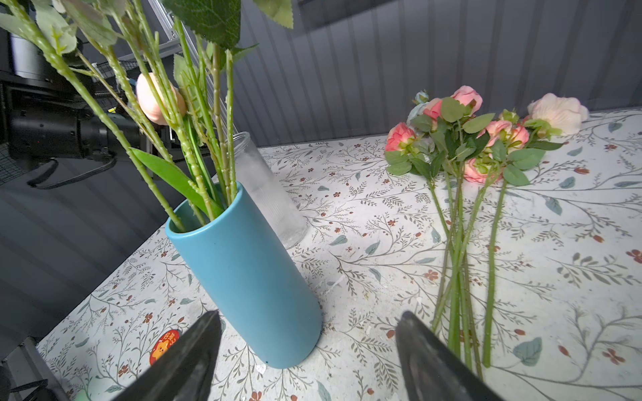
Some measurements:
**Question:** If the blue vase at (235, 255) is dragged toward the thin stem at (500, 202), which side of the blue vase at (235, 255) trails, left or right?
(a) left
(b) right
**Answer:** (a)

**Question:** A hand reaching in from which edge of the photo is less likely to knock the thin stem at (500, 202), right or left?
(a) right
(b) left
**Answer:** (b)

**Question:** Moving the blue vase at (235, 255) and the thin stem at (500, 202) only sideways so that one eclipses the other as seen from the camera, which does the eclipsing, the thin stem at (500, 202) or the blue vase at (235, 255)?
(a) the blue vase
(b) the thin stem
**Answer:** (a)

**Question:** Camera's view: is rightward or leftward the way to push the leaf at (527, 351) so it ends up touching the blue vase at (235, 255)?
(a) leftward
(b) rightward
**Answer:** (a)

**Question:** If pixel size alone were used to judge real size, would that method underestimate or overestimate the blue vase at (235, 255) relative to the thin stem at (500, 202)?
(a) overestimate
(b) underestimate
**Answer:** (a)

